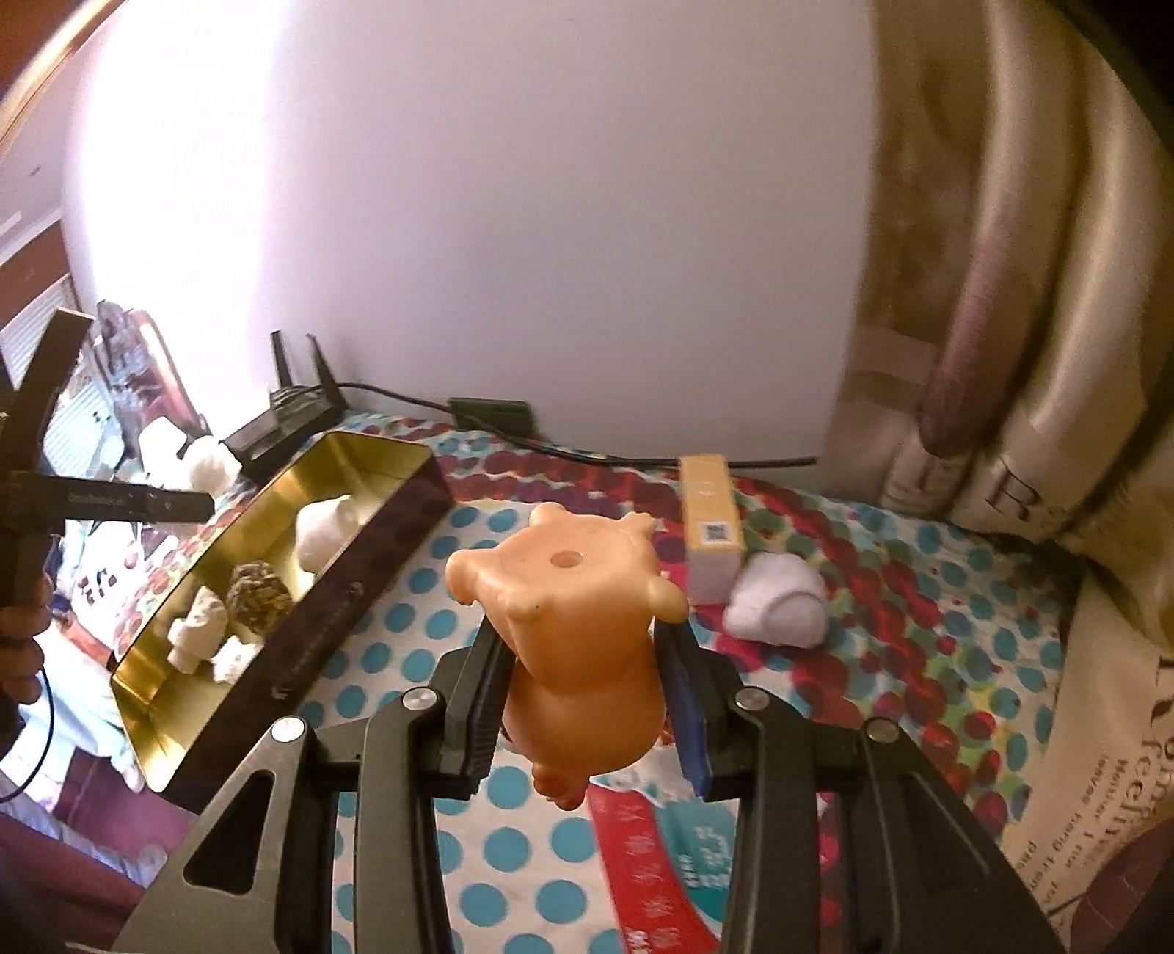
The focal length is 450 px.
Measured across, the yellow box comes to 33 mm.
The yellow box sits 245 mm from the camera.
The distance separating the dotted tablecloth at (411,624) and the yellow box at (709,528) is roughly 201 mm.
